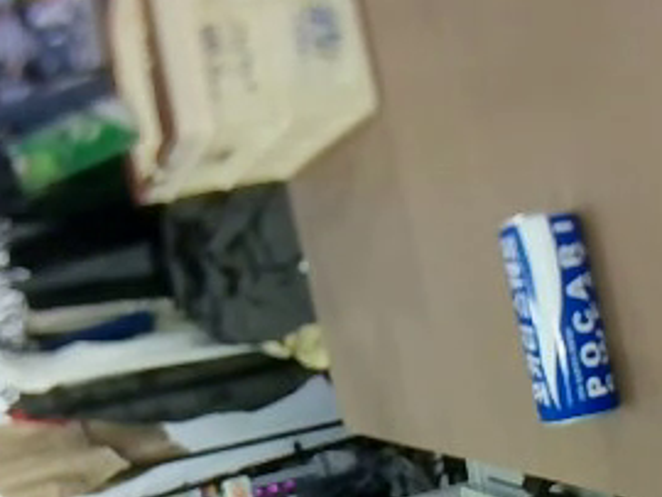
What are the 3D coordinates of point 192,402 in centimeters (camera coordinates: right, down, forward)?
(-28.7, 31.3, 180.4)

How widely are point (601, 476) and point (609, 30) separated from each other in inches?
11.90

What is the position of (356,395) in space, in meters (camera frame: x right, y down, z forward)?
(0.032, 0.182, 1.102)

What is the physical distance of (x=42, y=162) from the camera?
0.87 meters

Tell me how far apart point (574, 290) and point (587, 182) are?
70mm

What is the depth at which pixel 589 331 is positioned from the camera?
53.4 centimetres

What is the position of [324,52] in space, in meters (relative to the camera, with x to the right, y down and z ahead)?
(-0.007, -0.187, 0.836)

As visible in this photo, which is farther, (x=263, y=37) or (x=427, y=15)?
(x=263, y=37)

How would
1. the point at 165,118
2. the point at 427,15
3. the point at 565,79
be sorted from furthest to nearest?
the point at 165,118 → the point at 427,15 → the point at 565,79

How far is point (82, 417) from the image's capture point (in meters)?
1.76

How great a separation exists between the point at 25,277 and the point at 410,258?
4.085 feet

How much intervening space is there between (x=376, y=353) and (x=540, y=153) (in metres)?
0.45

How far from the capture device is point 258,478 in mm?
2577

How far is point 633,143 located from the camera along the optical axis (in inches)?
19.56

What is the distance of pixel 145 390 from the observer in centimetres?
178.2

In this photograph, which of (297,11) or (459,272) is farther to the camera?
(297,11)

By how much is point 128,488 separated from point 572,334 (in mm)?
2103

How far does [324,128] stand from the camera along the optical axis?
3.018 feet

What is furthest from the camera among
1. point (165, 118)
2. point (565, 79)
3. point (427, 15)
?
point (165, 118)

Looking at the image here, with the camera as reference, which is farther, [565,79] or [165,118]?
[165,118]

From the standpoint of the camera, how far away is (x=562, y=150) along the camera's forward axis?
0.57 m

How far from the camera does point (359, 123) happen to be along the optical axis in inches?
35.83

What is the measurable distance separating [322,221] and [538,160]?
52.7 cm
